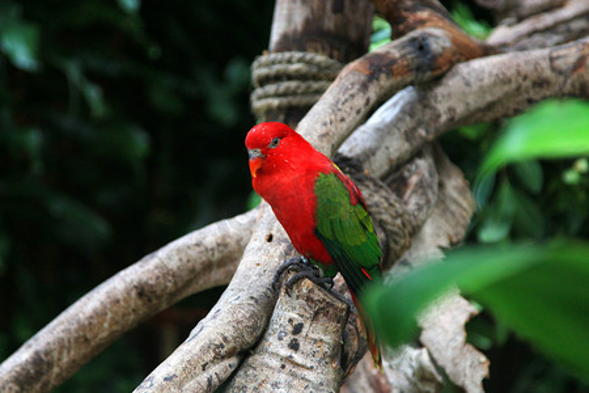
I'd like to know the width of the red parrot.
1: 37 mm
2: 82 mm
3: 17 mm
4: 179 mm
-> 2
Guess the length of the red parrot.
1: 543 mm
2: 270 mm
-> 2
Give me the depth of the red parrot.
1: 921 mm
2: 488 mm
-> 1
